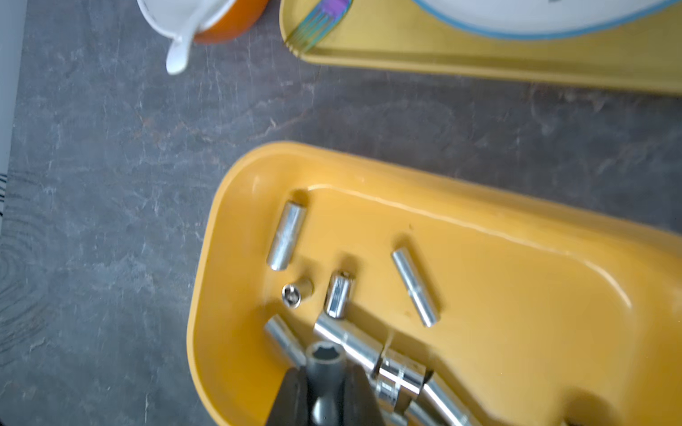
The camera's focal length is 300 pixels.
Question: delta depth the point at (x=65, y=210) vs the storage box at (x=218, y=240)? Roughly is fine.
Answer: About 154 mm

